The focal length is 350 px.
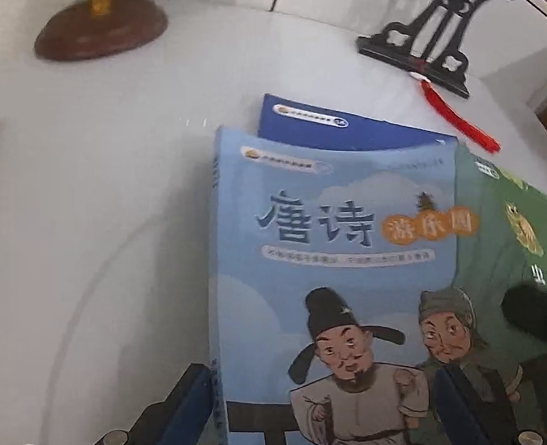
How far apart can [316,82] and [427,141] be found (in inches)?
4.40

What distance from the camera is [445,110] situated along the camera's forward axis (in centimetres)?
33.5

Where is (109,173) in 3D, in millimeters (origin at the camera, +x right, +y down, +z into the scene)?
(-97, -31, 189)

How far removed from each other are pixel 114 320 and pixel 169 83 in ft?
0.610

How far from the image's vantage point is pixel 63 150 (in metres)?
0.192

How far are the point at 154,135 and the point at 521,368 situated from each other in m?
0.244

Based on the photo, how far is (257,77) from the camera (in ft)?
0.923

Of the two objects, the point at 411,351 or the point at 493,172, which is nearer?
the point at 411,351

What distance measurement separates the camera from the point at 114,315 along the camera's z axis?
14.4 centimetres

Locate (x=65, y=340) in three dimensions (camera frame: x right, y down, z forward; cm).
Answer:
(-9.5, 4.8, 13.1)

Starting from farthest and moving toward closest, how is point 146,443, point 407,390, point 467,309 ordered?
point 467,309 > point 407,390 > point 146,443

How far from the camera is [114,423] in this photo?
116mm

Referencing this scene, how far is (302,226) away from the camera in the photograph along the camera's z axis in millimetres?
181

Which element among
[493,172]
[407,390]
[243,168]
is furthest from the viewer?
[493,172]

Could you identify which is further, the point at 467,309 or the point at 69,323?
the point at 467,309

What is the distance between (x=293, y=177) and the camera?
20.2 centimetres

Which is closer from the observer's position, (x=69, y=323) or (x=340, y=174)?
(x=69, y=323)

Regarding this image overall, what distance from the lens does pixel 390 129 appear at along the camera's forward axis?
264mm

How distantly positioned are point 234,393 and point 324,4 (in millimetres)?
445

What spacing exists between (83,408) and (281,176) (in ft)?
0.511

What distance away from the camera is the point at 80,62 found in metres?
0.250

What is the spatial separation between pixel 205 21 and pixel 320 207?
0.902 ft

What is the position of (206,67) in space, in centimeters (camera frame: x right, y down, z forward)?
(-6.0, -13.3, 27.5)
